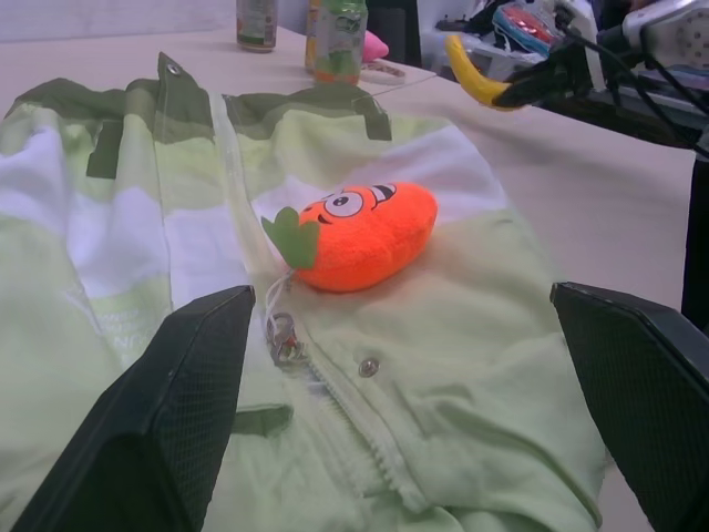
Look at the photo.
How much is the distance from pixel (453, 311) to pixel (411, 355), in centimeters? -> In the real scene, pixel (453, 311) and pixel (411, 355) are separated by 3.8 cm, point to point.
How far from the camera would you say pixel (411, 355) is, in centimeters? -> The camera sees pixel (411, 355) at a depth of 18.3 cm.
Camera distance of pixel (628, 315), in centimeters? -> The z-distance from the camera to pixel (628, 315) is 7.6 cm.
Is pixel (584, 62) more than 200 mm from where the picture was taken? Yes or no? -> Yes.
